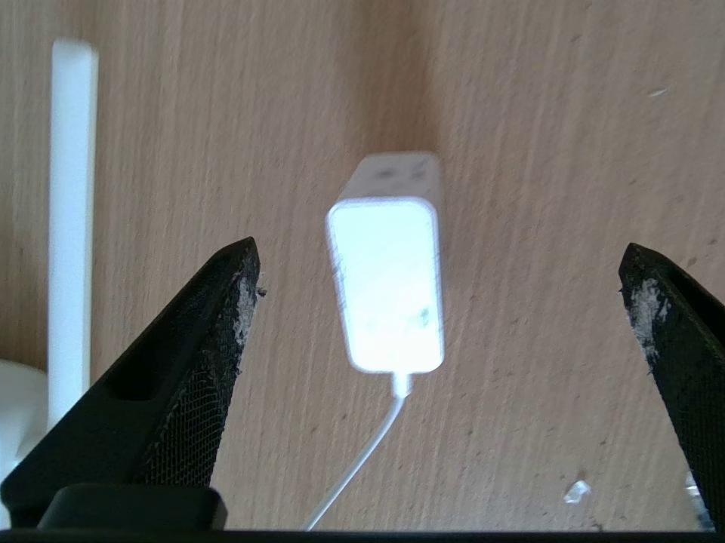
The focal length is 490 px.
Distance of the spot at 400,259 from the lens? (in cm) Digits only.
13.2
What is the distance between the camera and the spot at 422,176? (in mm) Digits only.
144
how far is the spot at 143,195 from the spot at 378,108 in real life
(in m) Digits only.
0.098
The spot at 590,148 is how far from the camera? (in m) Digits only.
0.163
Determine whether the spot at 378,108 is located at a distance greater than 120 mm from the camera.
Yep.
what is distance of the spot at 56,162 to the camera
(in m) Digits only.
0.199
